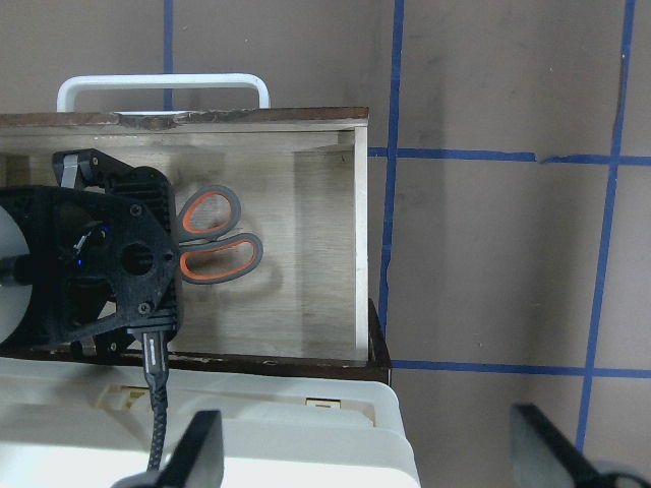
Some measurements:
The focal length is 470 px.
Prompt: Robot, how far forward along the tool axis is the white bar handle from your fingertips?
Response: The approach-axis offset between the TCP and the white bar handle is 11.0 in.

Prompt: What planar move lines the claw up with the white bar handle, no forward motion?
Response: For the TCP to aim directly at the white bar handle, the required in-plane correction is 9.8 in to the left and 6.7 in up.

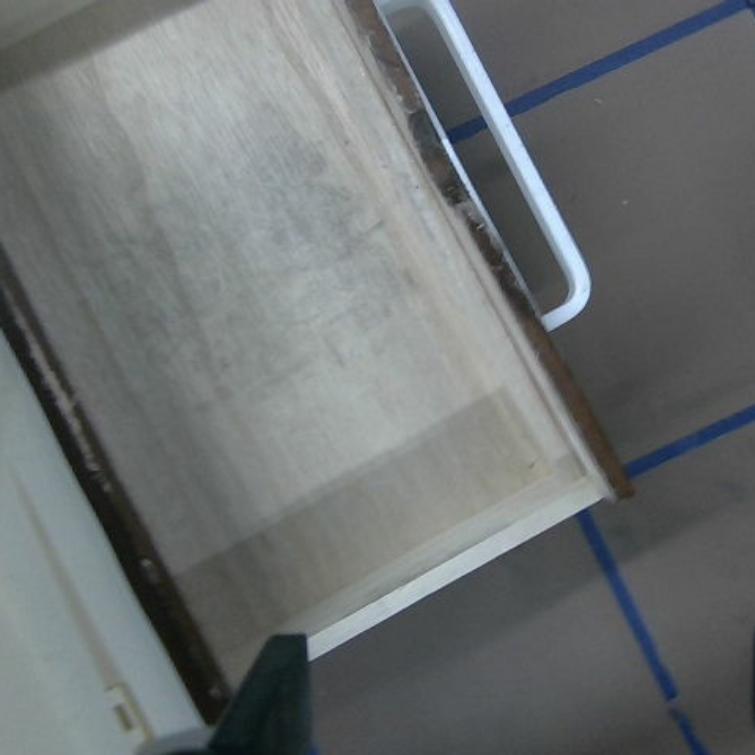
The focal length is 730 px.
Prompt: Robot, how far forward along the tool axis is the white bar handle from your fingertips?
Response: The approach-axis offset between the TCP and the white bar handle is 6.6 in.

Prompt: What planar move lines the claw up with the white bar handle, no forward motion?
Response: For the TCP to aim directly at the white bar handle, the required in-plane correction is 0.7 in to the right and 4.5 in up.

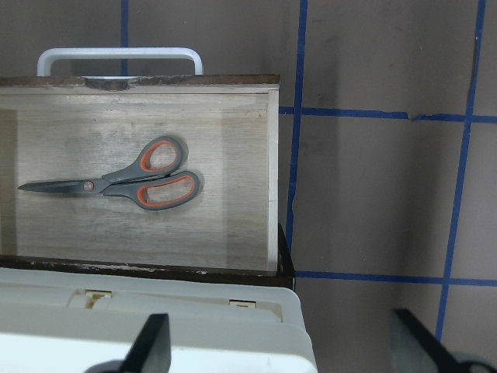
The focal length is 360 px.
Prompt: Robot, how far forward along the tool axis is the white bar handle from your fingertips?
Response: The approach-axis offset between the TCP and the white bar handle is 11.2 in.

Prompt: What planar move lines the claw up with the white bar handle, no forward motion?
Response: For the TCP to aim directly at the white bar handle, the required in-plane correction is 9.9 in to the left and 7.4 in up.

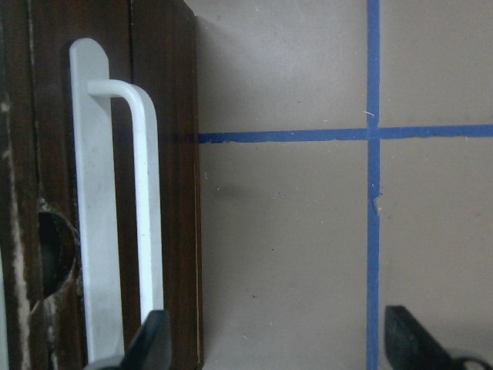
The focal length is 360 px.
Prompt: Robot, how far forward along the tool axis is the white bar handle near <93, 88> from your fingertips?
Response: The approach-axis offset between the TCP and the white bar handle near <93, 88> is 1.0 in.

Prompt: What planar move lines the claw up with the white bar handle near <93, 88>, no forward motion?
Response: For the TCP to aim directly at the white bar handle near <93, 88>, the required in-plane correction is 3.5 in to the left and 4.1 in up.

